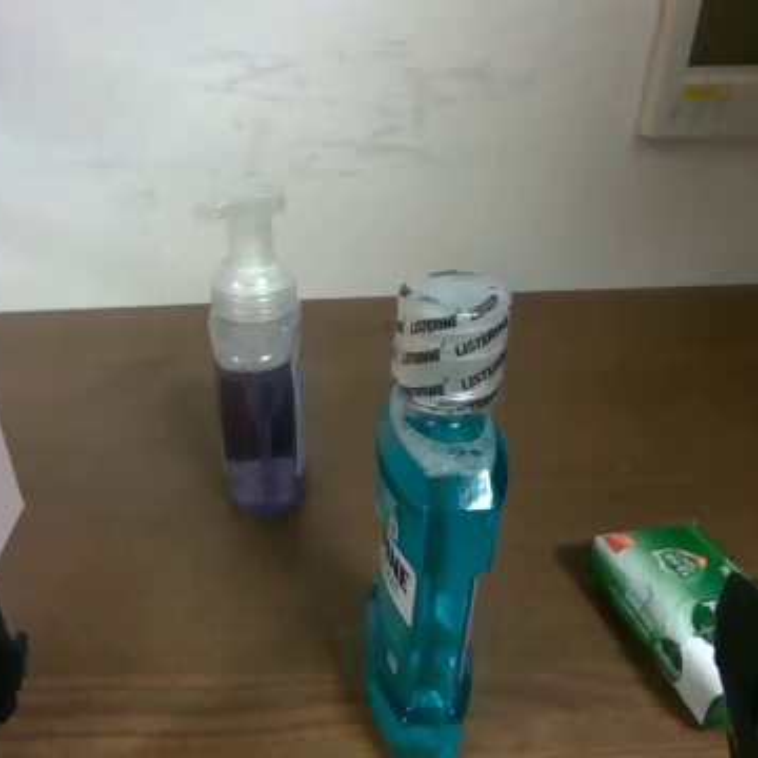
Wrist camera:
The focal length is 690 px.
[request] If you stood in front of the camera facing into its lens, which hand would be on the side of the green packet @ (660, 567): left or right? Answer in JSON.
[reply] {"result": "left"}
[request] A list sorted from nearest to farthest from the camera puts the blue mouthwash bottle @ (439, 441) before the green packet @ (660, 567). Is that order correct or wrong? Answer in JSON.
[reply] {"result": "correct"}
[request] If the green packet @ (660, 567) stays put and the blue mouthwash bottle @ (439, 441) is nudged sideways toward it, is the blue mouthwash bottle @ (439, 441) nudged right or left? Answer in JSON.
[reply] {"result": "right"}
[request] If the items were numbered upward starting from the bottom of the picture, which of the green packet @ (660, 567) or the blue mouthwash bottle @ (439, 441) gets the smaller number? Answer in JSON.
[reply] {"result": "the green packet"}
[request] Would the green packet @ (660, 567) need a longer hook than the blue mouthwash bottle @ (439, 441) to pull it in to the camera? Answer in JSON.
[reply] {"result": "yes"}
